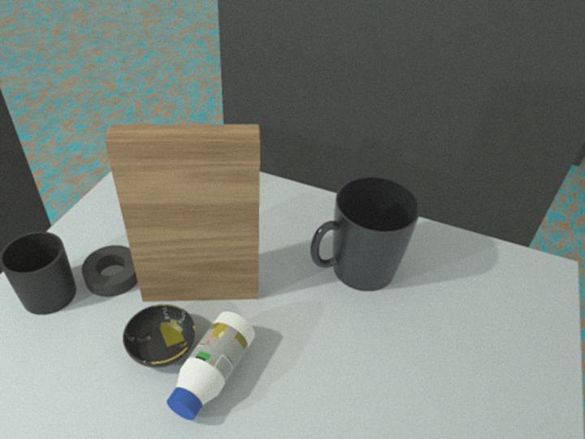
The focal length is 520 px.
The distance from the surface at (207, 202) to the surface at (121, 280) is 16.5 centimetres.
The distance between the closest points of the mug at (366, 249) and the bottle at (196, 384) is 10.7 centimetres.
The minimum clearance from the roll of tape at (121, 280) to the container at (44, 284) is 0.9 centimetres.
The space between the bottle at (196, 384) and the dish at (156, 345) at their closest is 0.7 centimetres.
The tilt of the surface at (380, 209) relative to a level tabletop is 86 deg.
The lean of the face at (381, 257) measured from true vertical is 4 deg.
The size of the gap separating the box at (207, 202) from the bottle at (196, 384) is 4.0 centimetres.
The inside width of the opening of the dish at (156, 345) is 6.8 centimetres.
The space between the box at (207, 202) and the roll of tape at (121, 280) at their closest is 1.0 centimetres.
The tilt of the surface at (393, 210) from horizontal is 86 deg.
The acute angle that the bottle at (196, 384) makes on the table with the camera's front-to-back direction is 23 deg.
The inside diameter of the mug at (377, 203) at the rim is 8.8 centimetres.
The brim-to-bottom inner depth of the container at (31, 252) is 6.6 centimetres.
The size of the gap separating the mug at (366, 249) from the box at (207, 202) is 5.7 centimetres.
